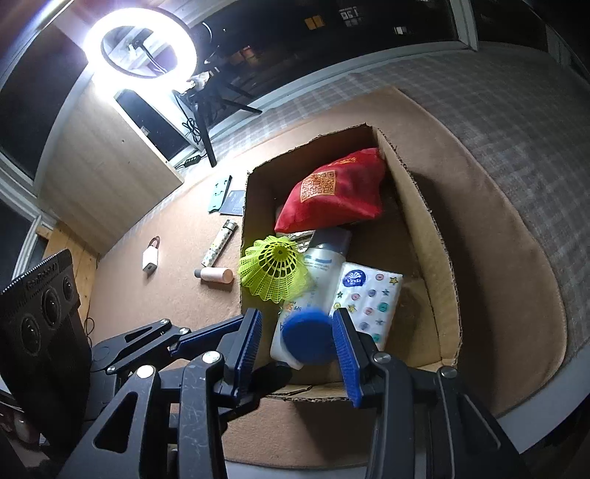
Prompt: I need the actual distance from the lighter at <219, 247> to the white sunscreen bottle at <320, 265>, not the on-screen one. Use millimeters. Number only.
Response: 196

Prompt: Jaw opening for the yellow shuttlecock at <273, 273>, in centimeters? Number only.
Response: 6.7

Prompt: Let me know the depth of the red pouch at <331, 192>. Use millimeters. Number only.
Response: 204

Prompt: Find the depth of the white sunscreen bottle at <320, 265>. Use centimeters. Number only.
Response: 21.5

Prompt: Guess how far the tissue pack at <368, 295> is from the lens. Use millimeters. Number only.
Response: 181

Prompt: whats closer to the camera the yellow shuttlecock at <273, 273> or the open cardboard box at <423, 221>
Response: open cardboard box

